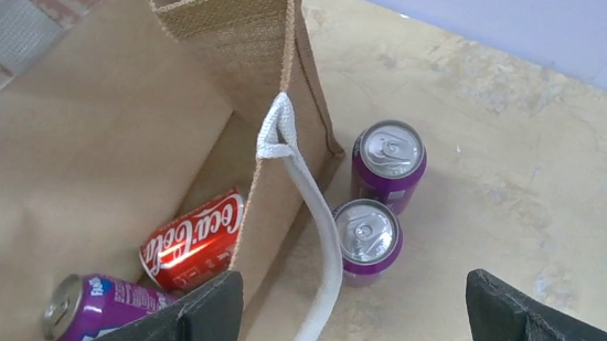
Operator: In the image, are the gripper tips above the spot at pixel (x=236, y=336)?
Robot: Yes
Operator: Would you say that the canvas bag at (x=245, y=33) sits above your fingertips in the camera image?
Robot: Yes
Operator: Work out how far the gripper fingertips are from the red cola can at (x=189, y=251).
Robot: 28.4 cm
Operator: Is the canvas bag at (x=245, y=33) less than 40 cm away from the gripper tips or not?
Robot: Yes
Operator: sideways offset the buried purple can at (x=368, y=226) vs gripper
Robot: Right by 1.0 cm
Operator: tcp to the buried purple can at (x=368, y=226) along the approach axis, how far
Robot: 14.1 cm
